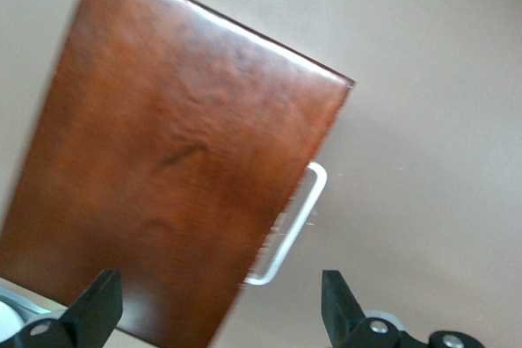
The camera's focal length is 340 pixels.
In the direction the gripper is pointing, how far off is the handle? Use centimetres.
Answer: 37.9
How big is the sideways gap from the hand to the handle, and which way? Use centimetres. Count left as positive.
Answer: -9.8
